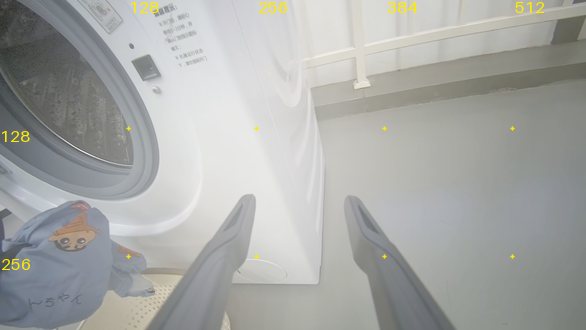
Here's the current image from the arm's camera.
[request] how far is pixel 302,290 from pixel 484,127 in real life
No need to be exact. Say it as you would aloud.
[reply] seventy-three centimetres
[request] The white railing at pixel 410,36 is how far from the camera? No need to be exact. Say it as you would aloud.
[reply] eighty-four centimetres
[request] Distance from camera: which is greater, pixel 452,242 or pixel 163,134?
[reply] pixel 452,242
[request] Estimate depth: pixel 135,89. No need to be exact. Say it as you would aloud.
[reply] twenty-four centimetres
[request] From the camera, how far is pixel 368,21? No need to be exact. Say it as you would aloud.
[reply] eighty-five centimetres
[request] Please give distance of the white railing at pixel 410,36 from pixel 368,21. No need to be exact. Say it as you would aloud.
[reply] seventeen centimetres
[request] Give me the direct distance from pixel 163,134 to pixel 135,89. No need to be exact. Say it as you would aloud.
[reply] six centimetres
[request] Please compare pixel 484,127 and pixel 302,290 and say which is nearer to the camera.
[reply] pixel 302,290
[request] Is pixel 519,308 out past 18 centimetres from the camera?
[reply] yes
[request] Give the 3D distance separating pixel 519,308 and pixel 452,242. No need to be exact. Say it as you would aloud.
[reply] fourteen centimetres
